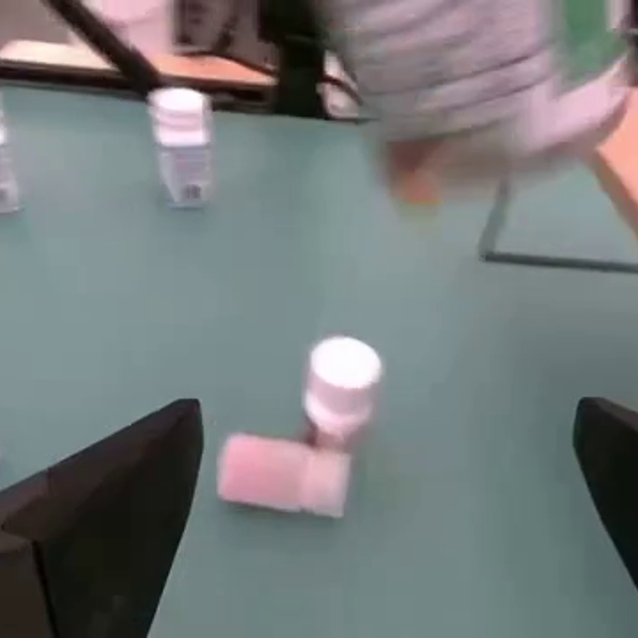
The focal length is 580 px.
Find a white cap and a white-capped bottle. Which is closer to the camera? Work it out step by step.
White cap: at (342, 374), depth ≈ 27.6 cm
White-capped bottle: at (178, 107), depth ≈ 43.0 cm
Compare the depths: 27.6 < 43.0
Closer: white cap
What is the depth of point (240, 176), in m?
0.518
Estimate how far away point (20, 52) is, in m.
0.630
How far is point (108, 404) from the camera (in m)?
0.331
